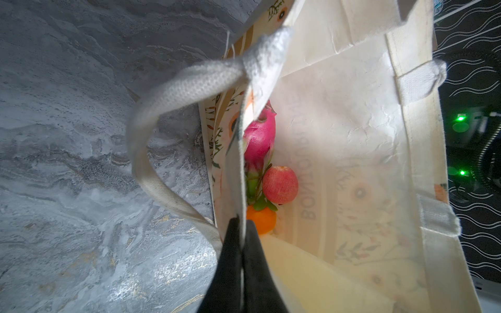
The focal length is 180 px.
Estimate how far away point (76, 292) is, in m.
0.22
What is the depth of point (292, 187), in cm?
29.7
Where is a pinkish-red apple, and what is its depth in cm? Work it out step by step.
Pixel: (280, 184)
Endpoints: (280, 166), (280, 204)
Apparent size = 204 − 166 = 38 px
Physical size ≈ 6.1 cm
Depth = focal length × physical size / apparent size = 180 × 6.1 / 38 = 28.9 cm
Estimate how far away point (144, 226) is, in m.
0.26
